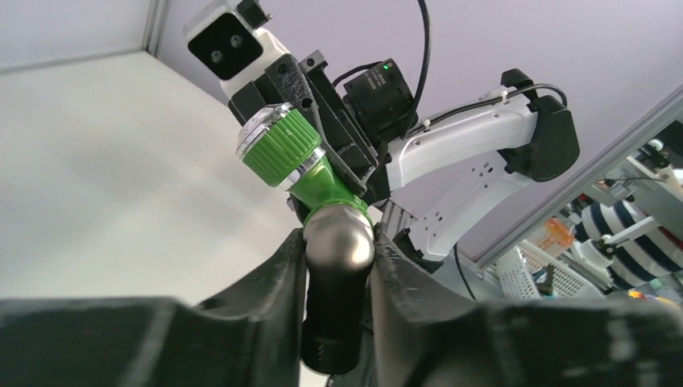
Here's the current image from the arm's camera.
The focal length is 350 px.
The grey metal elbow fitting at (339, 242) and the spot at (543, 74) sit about 76 cm from each other.
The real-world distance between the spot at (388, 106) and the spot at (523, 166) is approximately 23 cm.
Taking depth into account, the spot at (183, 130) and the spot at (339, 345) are 69 cm apart.
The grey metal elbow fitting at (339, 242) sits 12 cm from the camera.
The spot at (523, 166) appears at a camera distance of 44 cm.
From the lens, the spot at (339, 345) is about 12 cm away.
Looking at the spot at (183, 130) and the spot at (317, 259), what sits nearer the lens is the spot at (317, 259).
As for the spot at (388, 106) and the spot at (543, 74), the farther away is the spot at (543, 74).
